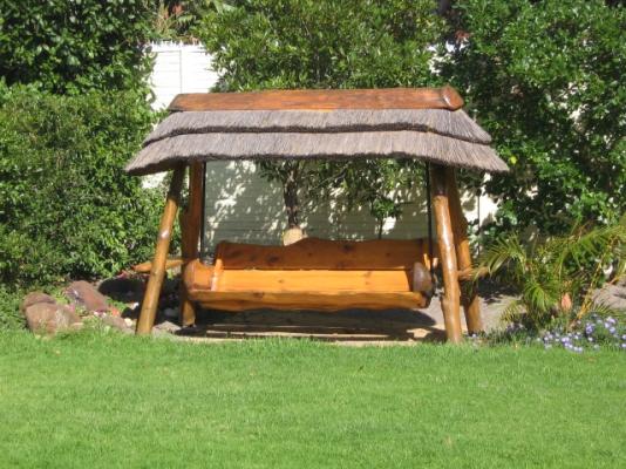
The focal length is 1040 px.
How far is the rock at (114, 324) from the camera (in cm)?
1106.2
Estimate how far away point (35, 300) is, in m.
10.94
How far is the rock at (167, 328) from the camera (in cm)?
1144.5
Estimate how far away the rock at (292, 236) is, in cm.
1273.4
